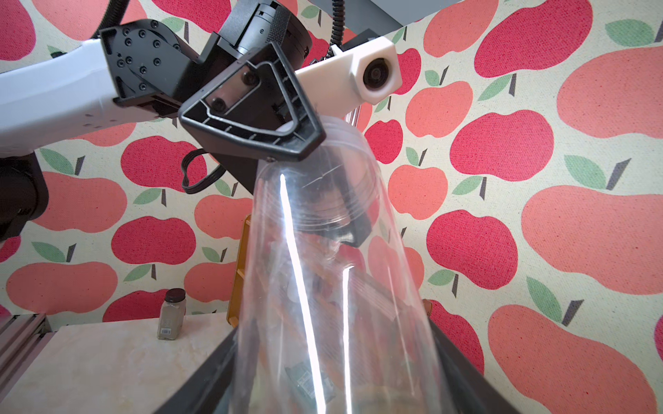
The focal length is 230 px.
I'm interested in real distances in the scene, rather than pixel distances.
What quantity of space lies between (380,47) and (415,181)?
0.53 m

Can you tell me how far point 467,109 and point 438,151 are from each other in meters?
0.11

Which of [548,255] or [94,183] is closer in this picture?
[548,255]

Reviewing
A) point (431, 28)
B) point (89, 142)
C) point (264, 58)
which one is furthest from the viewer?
point (431, 28)

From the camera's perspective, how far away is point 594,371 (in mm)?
333

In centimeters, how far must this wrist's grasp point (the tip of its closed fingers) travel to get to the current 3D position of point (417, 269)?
54.8

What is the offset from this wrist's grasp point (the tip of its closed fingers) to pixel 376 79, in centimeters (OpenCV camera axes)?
(2.9, -12.7, 6.2)

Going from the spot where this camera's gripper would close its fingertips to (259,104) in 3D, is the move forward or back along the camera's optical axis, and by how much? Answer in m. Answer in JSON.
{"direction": "forward", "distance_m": 0.022}

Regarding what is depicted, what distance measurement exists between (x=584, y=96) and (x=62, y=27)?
3.383ft

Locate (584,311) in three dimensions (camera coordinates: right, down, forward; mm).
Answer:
(379, 157, 349)

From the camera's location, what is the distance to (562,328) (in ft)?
1.20

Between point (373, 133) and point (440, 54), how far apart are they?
0.28 m

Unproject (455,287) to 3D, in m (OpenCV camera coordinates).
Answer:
(0.267, 0.178, 0.505)

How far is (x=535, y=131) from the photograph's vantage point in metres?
0.43

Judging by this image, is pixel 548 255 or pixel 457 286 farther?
pixel 457 286

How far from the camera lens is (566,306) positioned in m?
0.36

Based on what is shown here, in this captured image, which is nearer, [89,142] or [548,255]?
[548,255]

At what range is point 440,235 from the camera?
0.55 m

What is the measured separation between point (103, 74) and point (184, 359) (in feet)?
1.92

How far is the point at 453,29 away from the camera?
0.62 meters

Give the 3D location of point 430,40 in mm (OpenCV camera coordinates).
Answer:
(281, -432, 671)

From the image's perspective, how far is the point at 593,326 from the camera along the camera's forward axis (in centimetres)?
34.0

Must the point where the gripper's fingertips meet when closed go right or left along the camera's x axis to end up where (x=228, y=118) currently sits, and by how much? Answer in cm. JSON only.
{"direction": "left", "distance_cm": 5.3}

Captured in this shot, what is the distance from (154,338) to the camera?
57.2cm

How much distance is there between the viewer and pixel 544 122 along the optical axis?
427 mm

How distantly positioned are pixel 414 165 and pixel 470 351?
0.42 m

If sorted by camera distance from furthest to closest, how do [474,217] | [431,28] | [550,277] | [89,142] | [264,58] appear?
1. [431,28]
2. [89,142]
3. [474,217]
4. [550,277]
5. [264,58]
